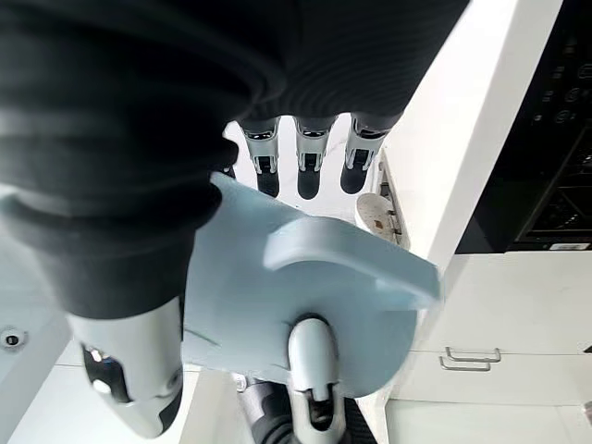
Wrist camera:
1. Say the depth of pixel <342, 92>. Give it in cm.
Around 7.9 centimeters.
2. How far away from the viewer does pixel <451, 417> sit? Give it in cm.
It's 99.5 centimeters away.
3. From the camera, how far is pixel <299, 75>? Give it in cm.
It's 7.0 centimeters away.
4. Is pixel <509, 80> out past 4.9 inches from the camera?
Yes.
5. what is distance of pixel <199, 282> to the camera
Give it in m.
0.113 meters from the camera.
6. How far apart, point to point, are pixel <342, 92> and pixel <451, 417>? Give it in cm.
Roughly 125.5 centimeters.
